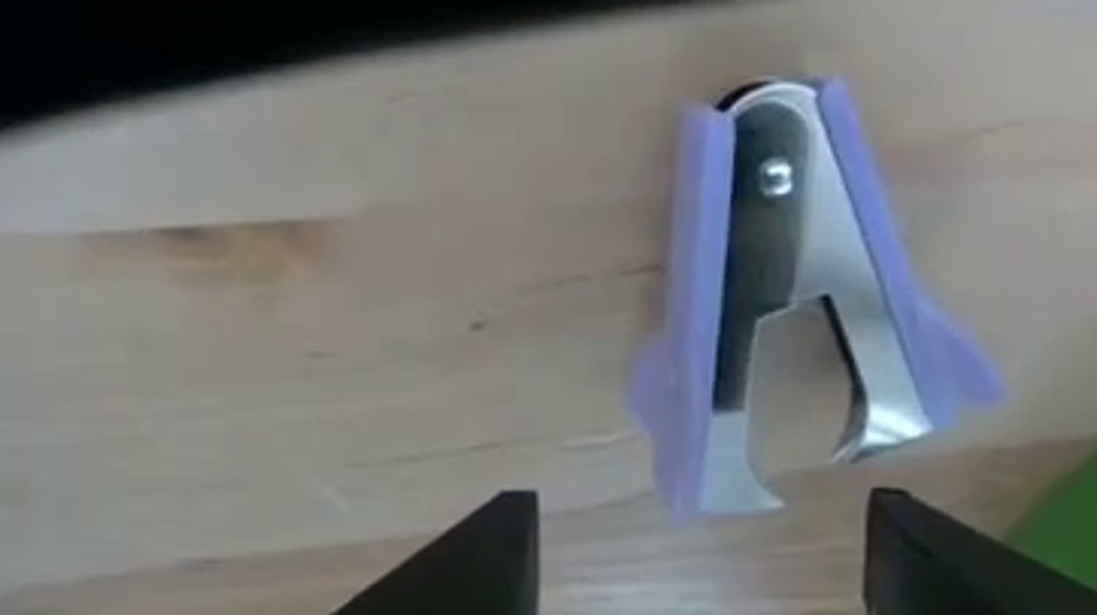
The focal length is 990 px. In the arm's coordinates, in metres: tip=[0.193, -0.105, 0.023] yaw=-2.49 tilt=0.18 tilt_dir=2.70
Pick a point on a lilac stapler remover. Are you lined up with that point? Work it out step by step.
Lilac stapler remover: at (783, 231)
Going straight down, the gripper lands at: (681, 422)
Error right in the picture ≈ 0.012 m
Error up in the picture ≈ 0.026 m
Picture right, in the arm's axes = (cos(yaw), sin(yaw)) = (cos(-2.49), sin(-2.49)) = (-0.795, -0.606)
Picture up, in the arm's axes = (-sin(yaw), cos(yaw)) = (0.606, -0.795)
Move = error right · picture right + error up · picture up = 0.012 · (-0.795, -0.606) + 0.026 · (0.606, -0.795) = (0.006, -0.028) m
Target = tip + move = (0.193, -0.105) + (0.006, -0.028) = (0.199, -0.133) m
Length of the move = √(0.006² + (-0.028)²) = 0.029 m
Lined up (within 0.02 m)? 0.029 ≥ 0.02, so no
